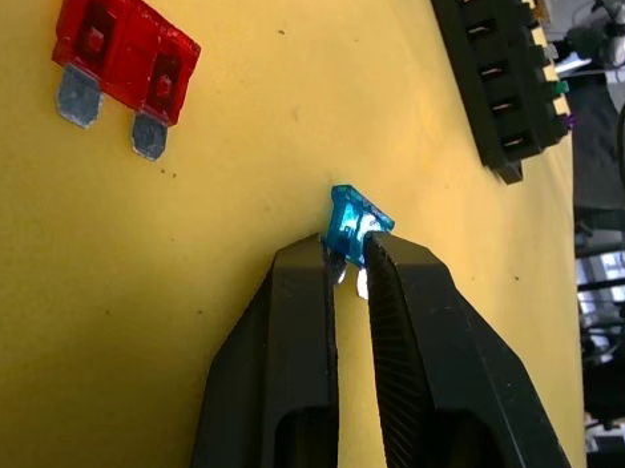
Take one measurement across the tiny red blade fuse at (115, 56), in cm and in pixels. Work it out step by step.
Real size ≈ 2.0 cm
Opposite edges: (56, 29), (185, 89)
Size in pixels = √((185 − 56)² + (89 − 29)²) = 142 px
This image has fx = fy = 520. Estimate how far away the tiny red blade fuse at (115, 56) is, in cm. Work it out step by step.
Depth = focal length × real size ÷ size in pixels = 520 × 2.0 ÷ 142 = 7.3 cm
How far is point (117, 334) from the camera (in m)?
0.067
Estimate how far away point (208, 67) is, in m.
0.092
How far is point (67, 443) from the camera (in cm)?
6.0
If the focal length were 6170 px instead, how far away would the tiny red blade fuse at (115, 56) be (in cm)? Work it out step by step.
Depth = focal length × real size ÷ size in pixels = 6170 × 2.0 ÷ 142 = 86.9 cm
